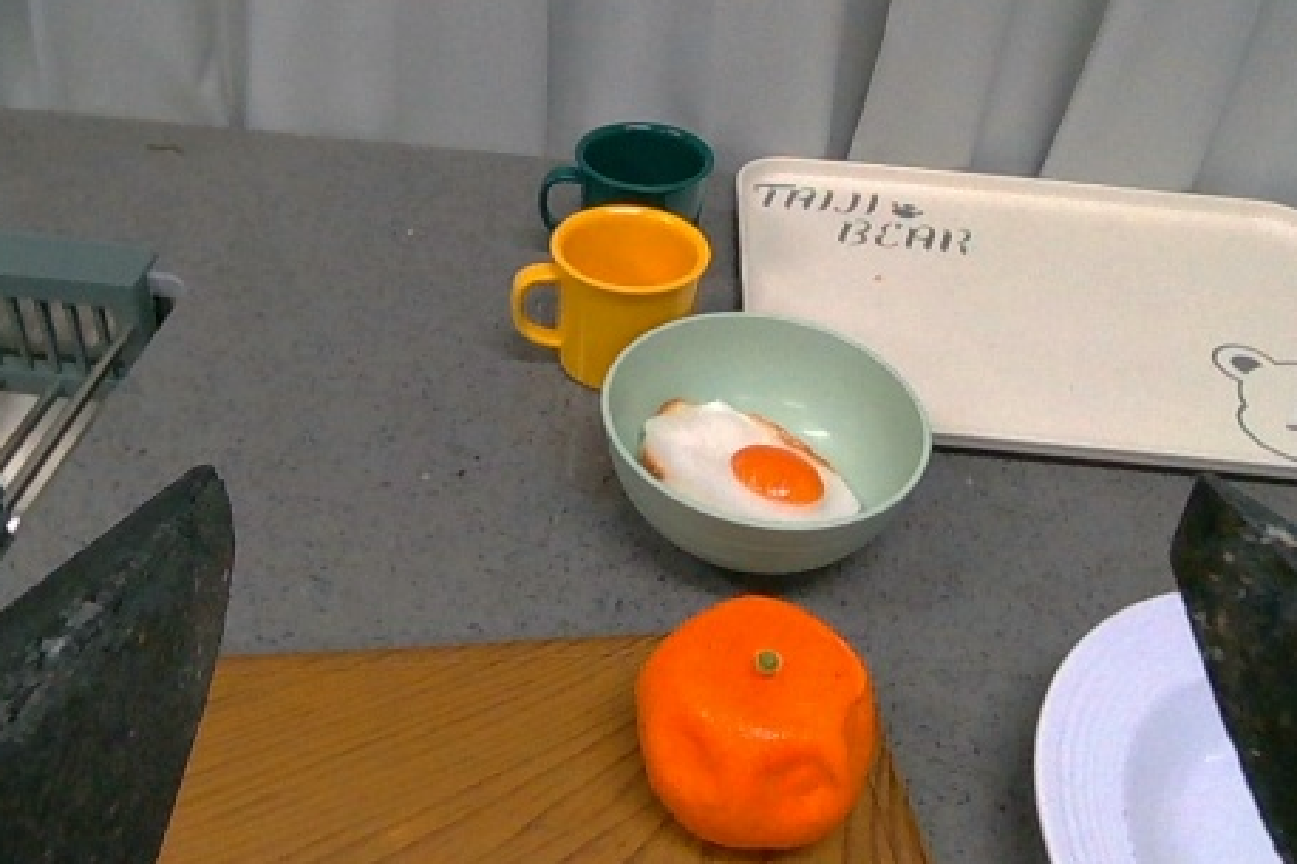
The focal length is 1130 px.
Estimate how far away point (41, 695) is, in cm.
7.1
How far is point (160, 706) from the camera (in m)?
0.086
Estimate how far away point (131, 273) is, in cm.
62.3
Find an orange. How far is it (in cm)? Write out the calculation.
Location: (751, 698)
Endpoints: (757, 596), (757, 848)
Size in the image = 848 - 596 = 252 px
Actual size ~ 7.4 cm
Depth = focal length * actual size / size in the image = 1130 * 7.4 / 252 = 33.2 cm
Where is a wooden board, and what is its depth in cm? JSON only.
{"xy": [386, 803], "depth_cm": 36.0}
